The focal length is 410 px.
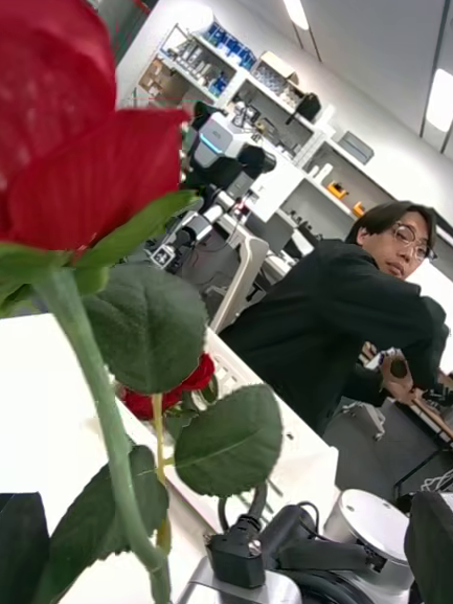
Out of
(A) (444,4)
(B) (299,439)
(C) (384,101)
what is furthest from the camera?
(C) (384,101)

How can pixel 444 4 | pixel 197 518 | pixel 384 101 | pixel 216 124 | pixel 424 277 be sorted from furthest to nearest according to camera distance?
pixel 384 101 > pixel 444 4 > pixel 424 277 > pixel 216 124 > pixel 197 518

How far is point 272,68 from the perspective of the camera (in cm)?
519.8

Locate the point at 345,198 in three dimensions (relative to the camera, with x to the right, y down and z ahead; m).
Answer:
(1.487, -1.295, 5.094)

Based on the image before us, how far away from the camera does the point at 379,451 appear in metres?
3.547

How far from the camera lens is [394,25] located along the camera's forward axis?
3542 millimetres

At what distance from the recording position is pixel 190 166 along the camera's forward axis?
85.12 inches

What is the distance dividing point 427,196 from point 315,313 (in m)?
4.680

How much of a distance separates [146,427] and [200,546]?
0.177 metres

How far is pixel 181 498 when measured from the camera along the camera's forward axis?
58.1 cm

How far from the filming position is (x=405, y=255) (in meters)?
1.113

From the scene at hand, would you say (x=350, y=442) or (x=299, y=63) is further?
(x=299, y=63)

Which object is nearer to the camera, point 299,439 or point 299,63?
point 299,439

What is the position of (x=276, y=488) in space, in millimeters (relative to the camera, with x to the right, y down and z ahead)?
(90, 334, 733)

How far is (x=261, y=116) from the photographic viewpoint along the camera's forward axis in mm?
5280

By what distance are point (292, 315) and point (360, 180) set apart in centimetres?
455.8

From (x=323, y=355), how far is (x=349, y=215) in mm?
4413

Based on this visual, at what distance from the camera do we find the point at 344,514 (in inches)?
10.64

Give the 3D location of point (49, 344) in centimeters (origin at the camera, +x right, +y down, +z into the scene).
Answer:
(-27.9, 6.8, 64.8)

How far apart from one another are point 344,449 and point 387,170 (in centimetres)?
351.3

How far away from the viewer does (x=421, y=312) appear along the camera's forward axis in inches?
35.02

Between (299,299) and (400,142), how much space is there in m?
4.810

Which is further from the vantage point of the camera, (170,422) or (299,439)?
(299,439)
